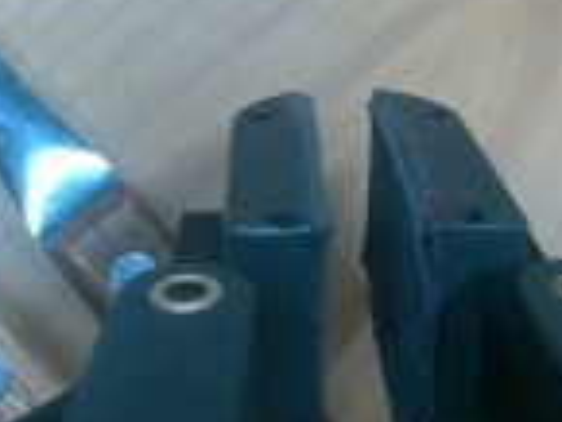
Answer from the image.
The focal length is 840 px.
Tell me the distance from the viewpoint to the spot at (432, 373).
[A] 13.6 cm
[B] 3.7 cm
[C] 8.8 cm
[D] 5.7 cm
C
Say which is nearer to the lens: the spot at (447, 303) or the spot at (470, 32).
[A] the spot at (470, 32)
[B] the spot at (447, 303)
B
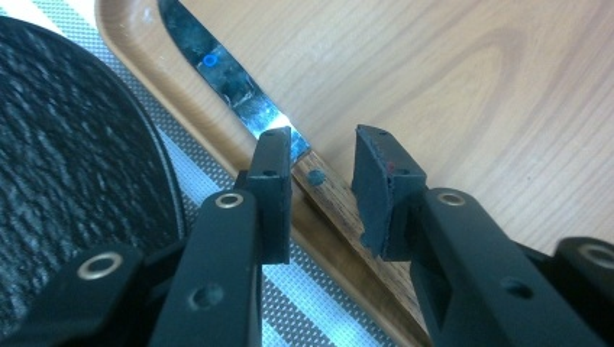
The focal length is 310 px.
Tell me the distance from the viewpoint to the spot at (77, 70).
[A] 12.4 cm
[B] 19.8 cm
A
